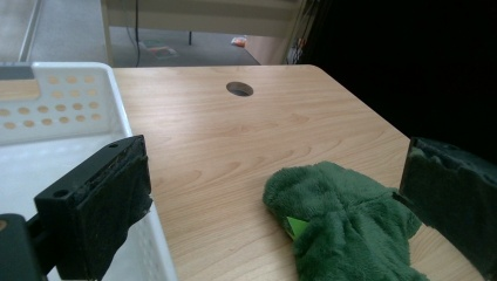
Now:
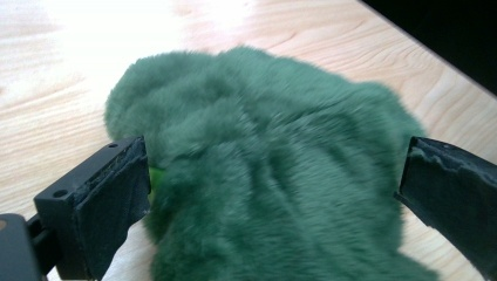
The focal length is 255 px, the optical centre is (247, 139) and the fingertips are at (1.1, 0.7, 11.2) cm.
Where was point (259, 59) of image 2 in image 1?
[337, 171]
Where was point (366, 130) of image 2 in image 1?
[391, 210]
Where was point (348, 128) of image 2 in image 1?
[383, 208]
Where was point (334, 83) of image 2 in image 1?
[375, 187]
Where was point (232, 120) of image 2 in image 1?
[334, 202]
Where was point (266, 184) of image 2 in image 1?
[350, 229]
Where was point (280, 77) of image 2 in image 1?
[350, 182]
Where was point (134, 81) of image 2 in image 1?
[283, 179]
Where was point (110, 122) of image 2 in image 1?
[269, 196]
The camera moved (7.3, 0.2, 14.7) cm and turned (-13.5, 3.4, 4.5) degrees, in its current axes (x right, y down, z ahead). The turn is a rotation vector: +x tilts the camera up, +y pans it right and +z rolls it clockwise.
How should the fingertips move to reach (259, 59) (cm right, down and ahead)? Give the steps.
Same point in image 1: (337, 171)
Lens distortion: small
Corrected for the turn = (337, 171) rotated by (13.5, -3.4, -4.5) degrees = (320, 104)
Disparity in x = 320 - 259 = 61 px
Pixels from centre = 320 - 247 = 73 px
Depth = (focal length * move right - pixels from centre * move ahead) / disparity = (255 * 7.3 - 73 * 14.7) / 61 = (1861.5 - 1073.1) / 61 = 788.4 / 61 = 12.9 cm
Right of the camera = (x - centre x) * depth / focal length = (259 - 247) * 12.9 / 255 = 0.6 cm
Down from the camera = (y - centre y) * depth / focal length = (59 - 139) * 12.9 / 255 = -4.0 cm
From the fingertips = (right, down, depth) - fingertips = (0.6, -4.0, 12.9) - (1.1, 0.7, 11.2) = (-0.5, -4.7, 1.7) cm
Between the fingers? no
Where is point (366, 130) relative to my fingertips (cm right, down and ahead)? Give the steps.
Same point in image 1: (391, 210)
Lens distortion: small
Corrected for the turn = (391, 210) rotated by (13.5, -3.4, -4.5) degrees = (370, 137)
Disparity in y = 137 - 130 = 7 px, too small to triangulate
Depth by eye ~ 9.7 cm
Right of the camera = (x - centre x) * depth / focal length = (366 - 247) * 9.7 / 255 = 4.5 cm
Down from the camera = (y - centre y) * depth / focal length = (130 - 139) * 9.7 / 255 = -0.3 cm
From the fingertips = (right, down, depth) - fingertips = (4.5, -0.3, 9.7) - (1.1, 0.7, 11.2) = (3.4, -1.0, -1.5) cm
Between the fingers? maybe
